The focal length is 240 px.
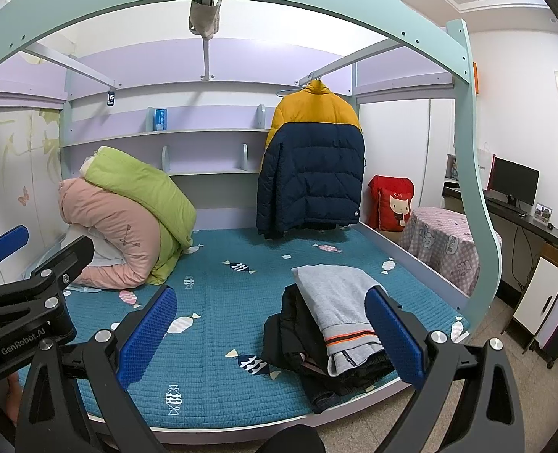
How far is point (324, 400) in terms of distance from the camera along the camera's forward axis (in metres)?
0.425

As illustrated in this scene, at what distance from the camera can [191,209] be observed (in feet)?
3.602

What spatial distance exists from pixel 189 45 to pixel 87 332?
4.854 feet

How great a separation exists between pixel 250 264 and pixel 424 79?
1200mm

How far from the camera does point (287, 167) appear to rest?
1082mm

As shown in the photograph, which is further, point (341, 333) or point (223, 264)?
point (223, 264)

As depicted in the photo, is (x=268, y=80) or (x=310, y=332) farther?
(x=268, y=80)

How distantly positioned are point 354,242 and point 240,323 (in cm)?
87.2

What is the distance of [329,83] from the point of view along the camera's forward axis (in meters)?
1.295

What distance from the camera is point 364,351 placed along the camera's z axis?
396 millimetres

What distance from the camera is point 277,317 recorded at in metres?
0.623

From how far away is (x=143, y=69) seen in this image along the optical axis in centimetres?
95.7

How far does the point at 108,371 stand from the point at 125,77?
1.513 m

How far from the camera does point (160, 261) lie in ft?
2.970

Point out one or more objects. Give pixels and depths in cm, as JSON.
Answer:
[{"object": "mattress", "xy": [212, 355], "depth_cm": 59.3}, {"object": "rail", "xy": [345, 63], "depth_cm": 76.8}, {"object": "grey sweater", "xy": [336, 298], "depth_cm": 50.0}]

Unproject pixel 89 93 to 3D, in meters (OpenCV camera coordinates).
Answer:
(-1.127, -0.798, 0.886)

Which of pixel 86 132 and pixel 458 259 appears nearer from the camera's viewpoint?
pixel 458 259

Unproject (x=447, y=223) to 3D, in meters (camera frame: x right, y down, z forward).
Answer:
(0.871, -0.012, 0.988)
